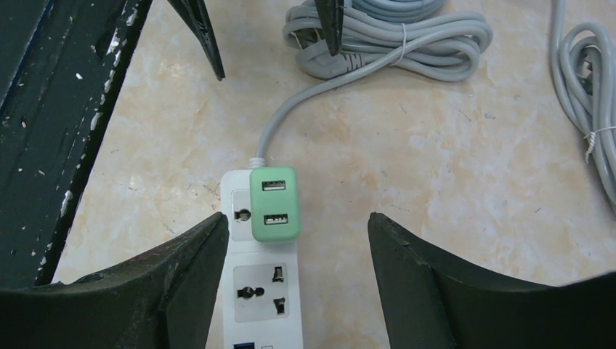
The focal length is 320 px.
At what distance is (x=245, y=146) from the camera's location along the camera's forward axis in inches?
9.79

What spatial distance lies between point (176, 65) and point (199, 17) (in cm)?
10.2

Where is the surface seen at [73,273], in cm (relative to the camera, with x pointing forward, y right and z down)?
(21.5, -16.2, 6.7)

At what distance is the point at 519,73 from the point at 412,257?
11.55 inches

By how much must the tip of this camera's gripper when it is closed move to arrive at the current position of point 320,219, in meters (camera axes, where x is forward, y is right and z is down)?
(0.095, 0.014, 0.013)

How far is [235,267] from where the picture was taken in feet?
0.654

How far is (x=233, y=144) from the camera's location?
0.248 meters

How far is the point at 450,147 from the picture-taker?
27.1 centimetres

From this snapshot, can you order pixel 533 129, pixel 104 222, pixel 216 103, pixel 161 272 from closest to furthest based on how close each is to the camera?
pixel 161 272 < pixel 104 222 < pixel 216 103 < pixel 533 129

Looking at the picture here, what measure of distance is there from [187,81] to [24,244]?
0.162m

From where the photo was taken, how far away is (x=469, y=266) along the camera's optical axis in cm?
8.5

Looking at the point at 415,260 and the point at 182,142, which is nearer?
the point at 415,260

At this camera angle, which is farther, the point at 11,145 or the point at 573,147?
the point at 573,147

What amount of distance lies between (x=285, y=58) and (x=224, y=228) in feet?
0.587

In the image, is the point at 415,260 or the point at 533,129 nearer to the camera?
the point at 415,260

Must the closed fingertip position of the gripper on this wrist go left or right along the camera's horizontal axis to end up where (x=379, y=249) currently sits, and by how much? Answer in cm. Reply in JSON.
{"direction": "right", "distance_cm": 3.3}

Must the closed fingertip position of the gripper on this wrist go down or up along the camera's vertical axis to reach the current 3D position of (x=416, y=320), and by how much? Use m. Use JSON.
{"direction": "down", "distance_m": 0.020}

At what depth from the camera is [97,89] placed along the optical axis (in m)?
0.242

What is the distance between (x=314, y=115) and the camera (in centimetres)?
26.2

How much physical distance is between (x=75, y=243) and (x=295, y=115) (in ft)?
0.610

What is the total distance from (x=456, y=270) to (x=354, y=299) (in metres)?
0.168

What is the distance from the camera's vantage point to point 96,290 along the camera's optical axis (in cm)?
6.0

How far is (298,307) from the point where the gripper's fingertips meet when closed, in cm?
8.0

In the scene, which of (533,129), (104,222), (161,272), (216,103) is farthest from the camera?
(533,129)

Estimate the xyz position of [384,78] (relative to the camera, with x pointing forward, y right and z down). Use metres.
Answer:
(0.277, 0.067, -0.086)

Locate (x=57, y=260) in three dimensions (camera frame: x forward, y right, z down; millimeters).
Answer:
(215, -174, 58)

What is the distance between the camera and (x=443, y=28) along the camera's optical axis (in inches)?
9.62
